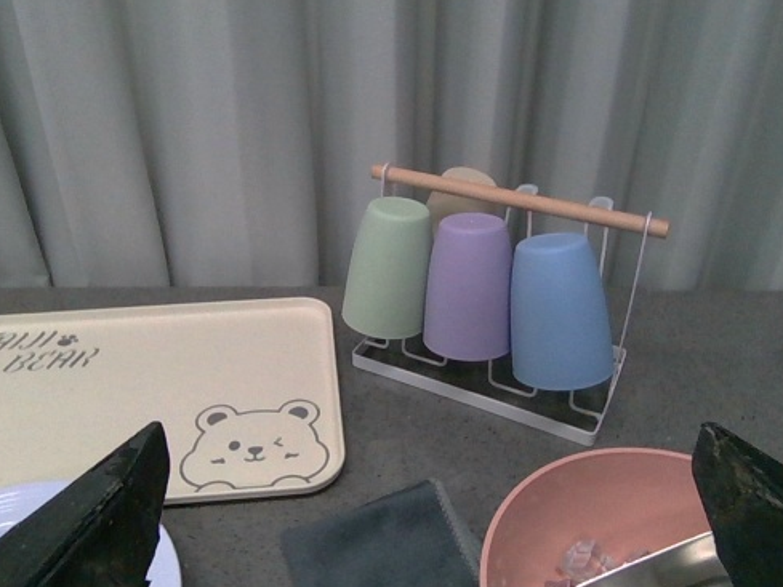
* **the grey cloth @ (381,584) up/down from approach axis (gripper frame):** Down by 29 centimeters.
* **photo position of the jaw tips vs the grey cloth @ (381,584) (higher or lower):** Higher.
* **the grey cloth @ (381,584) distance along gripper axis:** 18 centimeters.
